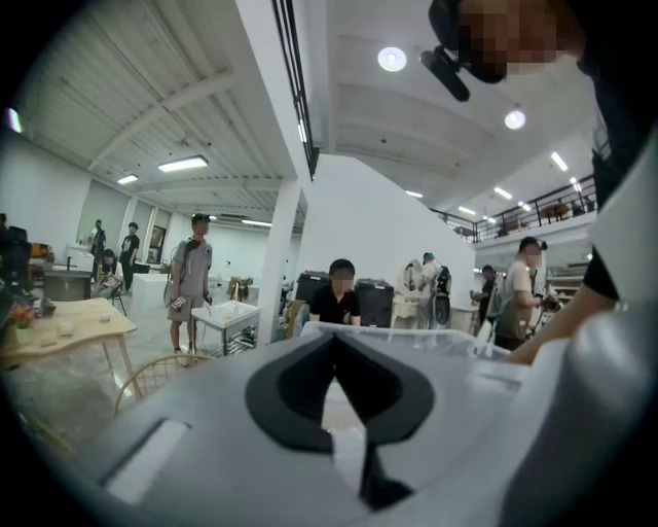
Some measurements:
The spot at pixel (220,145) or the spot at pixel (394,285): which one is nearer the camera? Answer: spot at pixel (220,145)
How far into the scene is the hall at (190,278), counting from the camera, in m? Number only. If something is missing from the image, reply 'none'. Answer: 1.41
